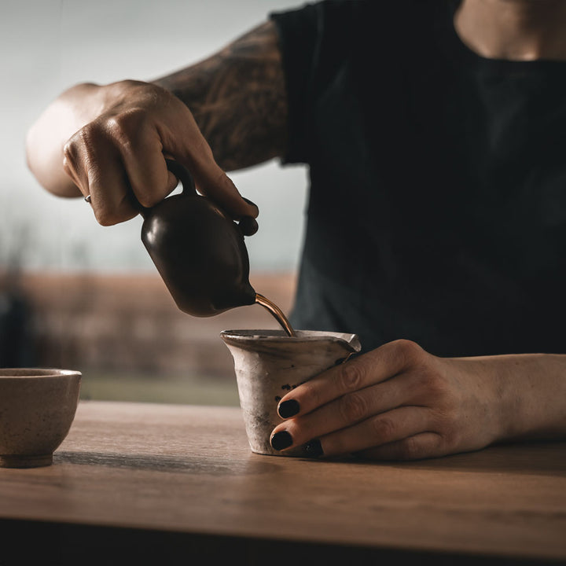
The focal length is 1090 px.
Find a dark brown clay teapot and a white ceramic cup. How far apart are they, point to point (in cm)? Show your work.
Dark brown clay teapot: at (198, 251), depth ≈ 70.6 cm
White ceramic cup: at (278, 373), depth ≈ 72.7 cm
Gap in the image plane ≈ 9.5 cm
Depth gap = 72.7 - 70.6 = 2.1 cm
Total distance = √(gap in the image plane² + depth gap²) = √(9.5² + 2.1²) = 9.7 cm
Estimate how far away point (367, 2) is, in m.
1.070
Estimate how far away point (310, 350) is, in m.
0.722
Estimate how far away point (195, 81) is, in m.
1.006
